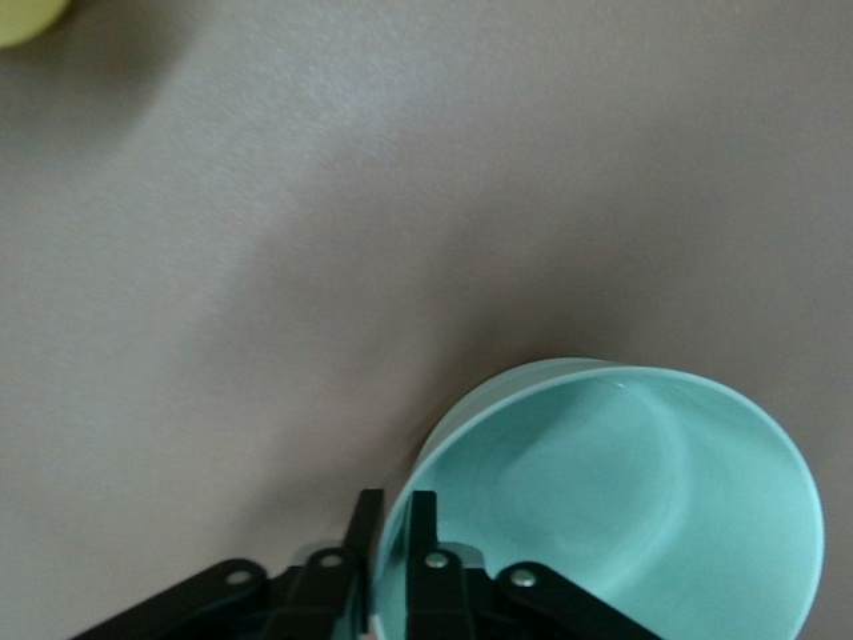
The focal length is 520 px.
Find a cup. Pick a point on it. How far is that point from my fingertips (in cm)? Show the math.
Where the fingertips would meet: pixel (398, 521), depth ≈ 16.4 cm
Cup: pixel (641, 480), depth ≈ 18.1 cm
Ahead = object depth - fingertip depth = 18.1 - 16.4 = 1.7 cm
Right of the fingertips ≈ 8.5 cm
Down from the fingertips ≈ -0.8 cm
Total distance = sqrt(ahead^2 + right^2 + down^2) = sqrt(1.7^2 + 8.5^2 + (-0.8)^2) = 8.7 cm
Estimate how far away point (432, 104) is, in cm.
14.7
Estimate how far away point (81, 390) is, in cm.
15.9
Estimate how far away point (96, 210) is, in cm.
14.7
